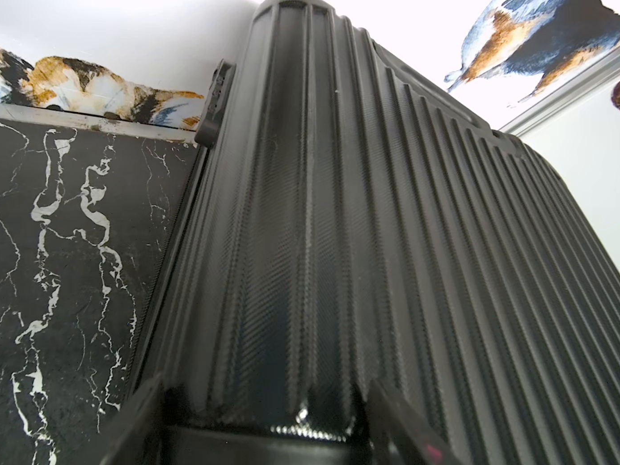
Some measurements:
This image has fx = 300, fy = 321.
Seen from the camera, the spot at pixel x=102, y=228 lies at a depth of 26.7 cm.
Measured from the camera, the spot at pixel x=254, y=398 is 8.0 cm away.
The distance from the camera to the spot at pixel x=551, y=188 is 34.3 cm.
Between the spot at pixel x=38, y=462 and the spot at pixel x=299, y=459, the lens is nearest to the spot at pixel x=299, y=459.
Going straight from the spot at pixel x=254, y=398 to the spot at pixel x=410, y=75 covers 27.5 cm.
